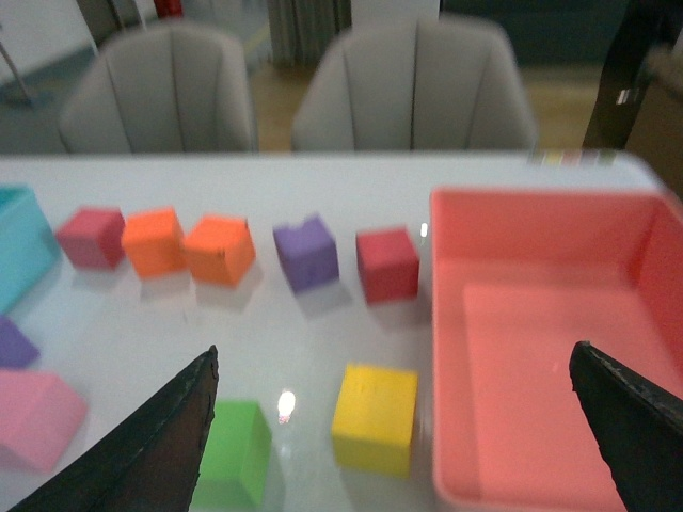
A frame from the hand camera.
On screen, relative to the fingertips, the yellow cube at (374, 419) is lower.
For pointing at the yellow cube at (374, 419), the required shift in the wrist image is down.
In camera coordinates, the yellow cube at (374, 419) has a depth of 33 cm.
